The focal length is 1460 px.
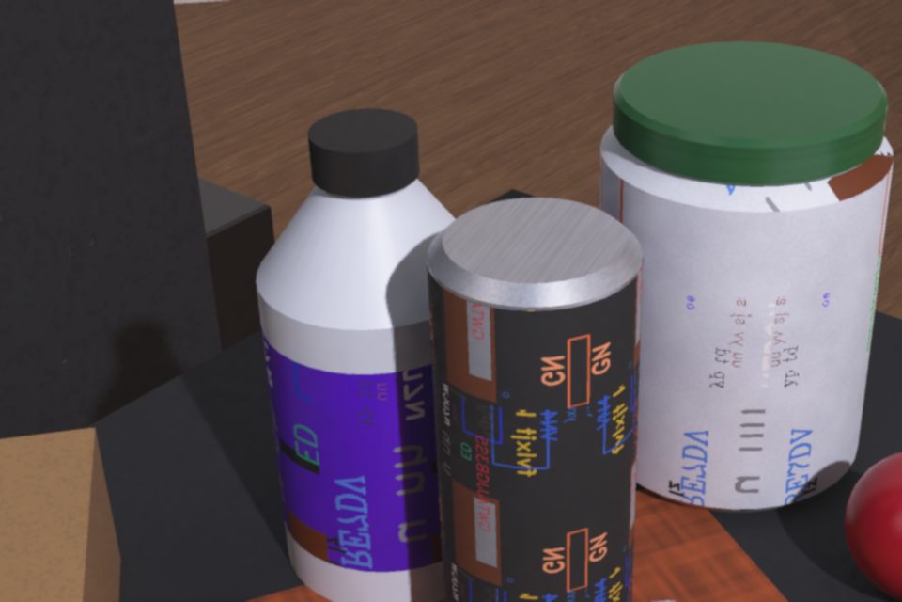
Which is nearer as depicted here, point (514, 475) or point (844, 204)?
point (514, 475)

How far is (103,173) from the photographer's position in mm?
826

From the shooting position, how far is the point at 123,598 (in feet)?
1.481

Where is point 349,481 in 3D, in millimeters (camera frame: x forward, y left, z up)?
(418, 29, -51)

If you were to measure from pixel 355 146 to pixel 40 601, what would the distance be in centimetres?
14.3

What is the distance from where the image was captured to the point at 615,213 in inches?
17.54

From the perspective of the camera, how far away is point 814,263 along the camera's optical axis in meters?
0.425

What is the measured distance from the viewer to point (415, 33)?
354.5cm

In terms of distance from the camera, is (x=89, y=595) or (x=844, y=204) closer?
(x=89, y=595)

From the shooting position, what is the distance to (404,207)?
0.399 meters

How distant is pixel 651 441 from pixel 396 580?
0.310 ft

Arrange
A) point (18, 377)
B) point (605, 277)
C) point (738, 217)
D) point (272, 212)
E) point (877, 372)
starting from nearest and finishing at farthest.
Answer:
point (605, 277)
point (738, 217)
point (877, 372)
point (18, 377)
point (272, 212)

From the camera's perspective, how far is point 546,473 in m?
0.362

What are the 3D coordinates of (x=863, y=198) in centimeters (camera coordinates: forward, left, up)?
(42.4, -11.9, 3.0)

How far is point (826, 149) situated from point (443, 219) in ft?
0.360

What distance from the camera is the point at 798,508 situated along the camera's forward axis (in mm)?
477

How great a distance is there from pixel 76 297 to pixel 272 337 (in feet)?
1.502
